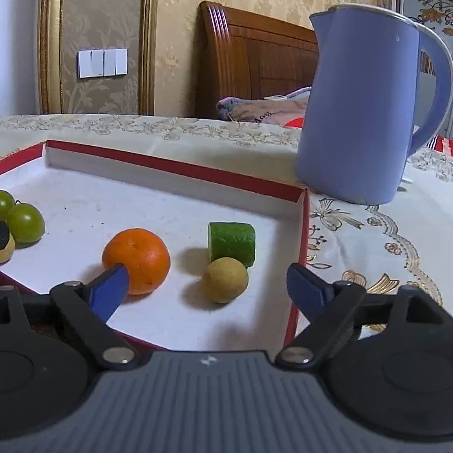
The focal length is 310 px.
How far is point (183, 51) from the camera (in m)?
1.113
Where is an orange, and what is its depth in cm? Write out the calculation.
Location: (142, 252)
Endpoints: (115, 235), (161, 284)
Size in pixels = sqrt((161 - 115)^2 + (284 - 235)^2) = 67 px
Actual size: about 4.2 cm
Distance from the camera = focal length * actual size / size in pixels = 310 * 4.2 / 67 = 19.4 cm
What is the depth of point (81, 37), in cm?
80.8
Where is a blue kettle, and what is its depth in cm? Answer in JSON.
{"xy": [358, 138], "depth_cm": 31.0}
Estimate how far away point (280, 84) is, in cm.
138.5
